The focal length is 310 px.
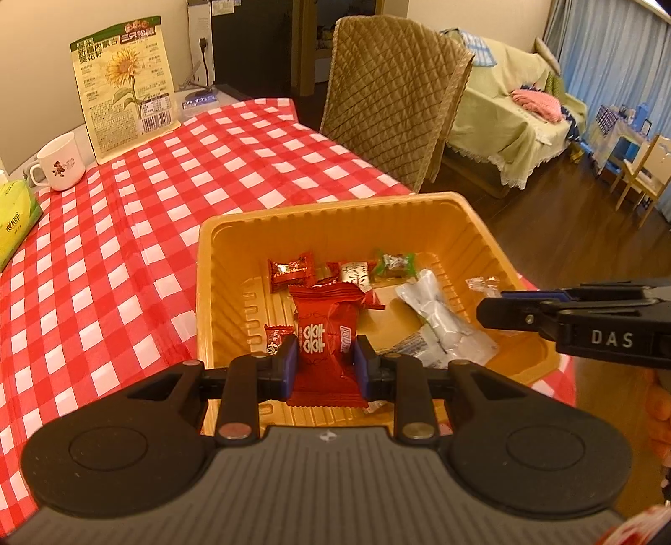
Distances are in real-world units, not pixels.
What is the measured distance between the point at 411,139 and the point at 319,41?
2.651 m

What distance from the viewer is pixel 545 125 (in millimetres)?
1846

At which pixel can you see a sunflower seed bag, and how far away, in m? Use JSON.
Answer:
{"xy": [123, 88], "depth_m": 0.427}

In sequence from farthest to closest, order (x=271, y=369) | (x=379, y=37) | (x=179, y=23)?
1. (x=179, y=23)
2. (x=379, y=37)
3. (x=271, y=369)

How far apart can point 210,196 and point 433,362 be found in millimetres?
342

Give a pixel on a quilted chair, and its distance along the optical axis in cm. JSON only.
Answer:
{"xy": [390, 105], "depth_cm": 79.6}

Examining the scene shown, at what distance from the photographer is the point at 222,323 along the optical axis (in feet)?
0.742

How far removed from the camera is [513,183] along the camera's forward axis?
1572mm

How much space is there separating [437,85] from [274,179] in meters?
0.539

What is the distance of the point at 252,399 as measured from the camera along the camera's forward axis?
7.3 cm

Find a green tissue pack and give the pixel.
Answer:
[14,214]

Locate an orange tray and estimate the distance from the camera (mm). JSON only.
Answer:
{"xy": [218, 268], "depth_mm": 253}

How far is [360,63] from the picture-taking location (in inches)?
30.65

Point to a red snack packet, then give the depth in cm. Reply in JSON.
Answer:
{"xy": [325, 335], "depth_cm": 13.6}

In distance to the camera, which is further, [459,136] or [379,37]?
[459,136]

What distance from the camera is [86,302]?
0.901ft

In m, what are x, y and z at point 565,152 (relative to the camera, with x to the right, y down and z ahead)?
(2.638, -1.247, 2.551)

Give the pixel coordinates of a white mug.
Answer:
[61, 167]

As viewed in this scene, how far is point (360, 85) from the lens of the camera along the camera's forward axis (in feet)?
2.688

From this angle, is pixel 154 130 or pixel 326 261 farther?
pixel 154 130

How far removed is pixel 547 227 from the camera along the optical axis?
5.444 ft

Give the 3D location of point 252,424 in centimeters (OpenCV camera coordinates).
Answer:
(-1.7, 3.6, 6.3)

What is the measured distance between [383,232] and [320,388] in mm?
221
